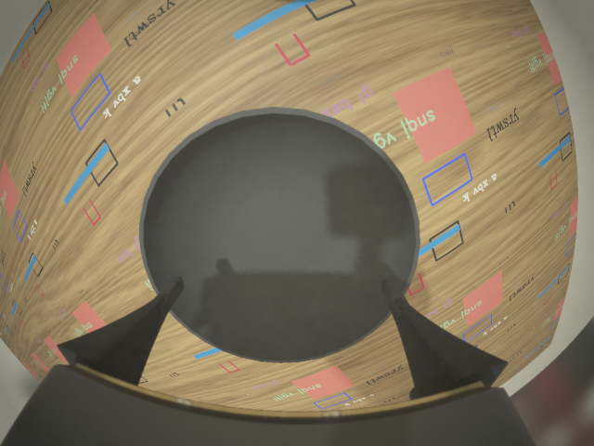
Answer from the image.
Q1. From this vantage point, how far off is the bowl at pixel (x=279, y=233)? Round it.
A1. The estimated depth of the bowl at pixel (x=279, y=233) from the camera is 7 inches.

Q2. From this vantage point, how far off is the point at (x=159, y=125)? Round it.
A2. The estimated depth of the point at (x=159, y=125) from the camera is 6 inches.

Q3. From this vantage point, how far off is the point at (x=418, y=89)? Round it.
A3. The estimated depth of the point at (x=418, y=89) from the camera is 6 inches.

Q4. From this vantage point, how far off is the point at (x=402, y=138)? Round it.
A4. The estimated depth of the point at (x=402, y=138) from the camera is 6 inches.

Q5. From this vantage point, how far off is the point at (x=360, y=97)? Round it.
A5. The estimated depth of the point at (x=360, y=97) from the camera is 6 inches.

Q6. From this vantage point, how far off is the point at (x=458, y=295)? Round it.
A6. The estimated depth of the point at (x=458, y=295) from the camera is 8 inches.

